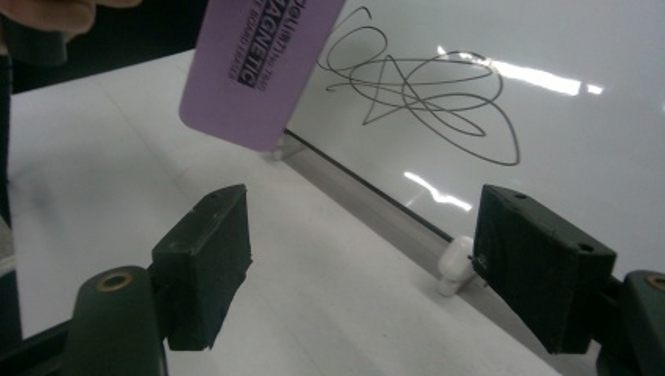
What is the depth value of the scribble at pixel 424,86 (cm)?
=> 19.9 cm
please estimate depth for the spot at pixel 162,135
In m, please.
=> 0.328 m
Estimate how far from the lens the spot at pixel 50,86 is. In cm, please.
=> 42.9 cm
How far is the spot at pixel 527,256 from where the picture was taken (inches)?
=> 3.2 in
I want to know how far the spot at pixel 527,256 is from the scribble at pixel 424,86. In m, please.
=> 0.141 m
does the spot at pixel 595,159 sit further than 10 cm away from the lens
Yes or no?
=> Yes
